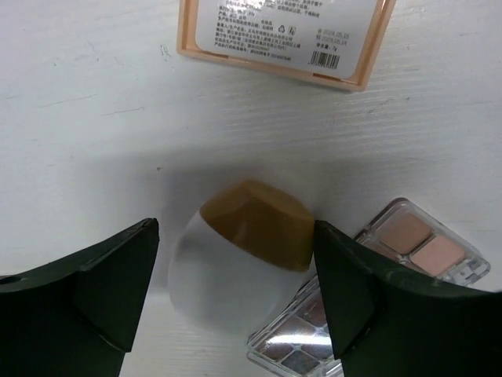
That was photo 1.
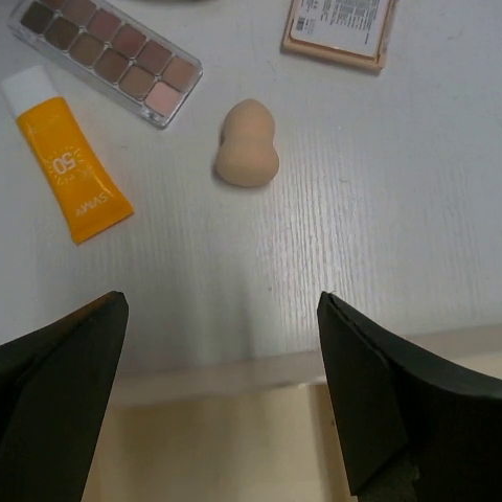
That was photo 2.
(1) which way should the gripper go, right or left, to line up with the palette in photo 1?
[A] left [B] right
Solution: B
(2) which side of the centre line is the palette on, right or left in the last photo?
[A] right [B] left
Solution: B
